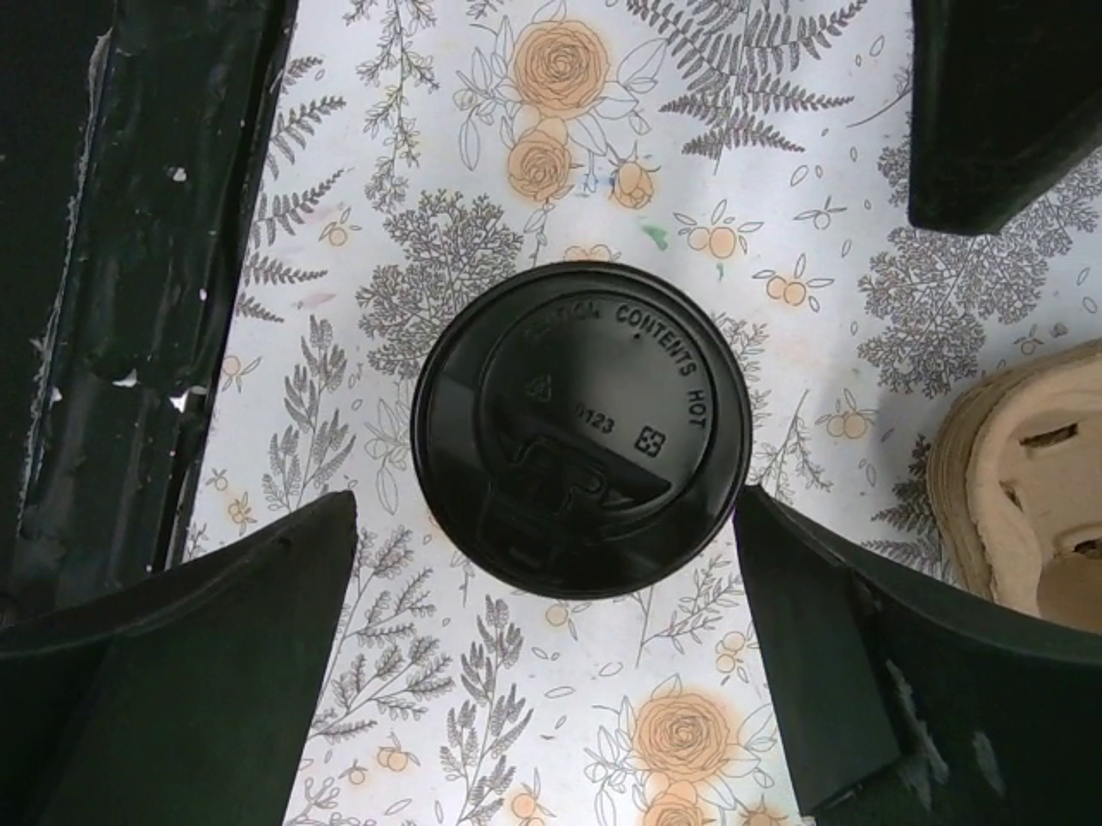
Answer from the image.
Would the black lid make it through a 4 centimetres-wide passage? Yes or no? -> no
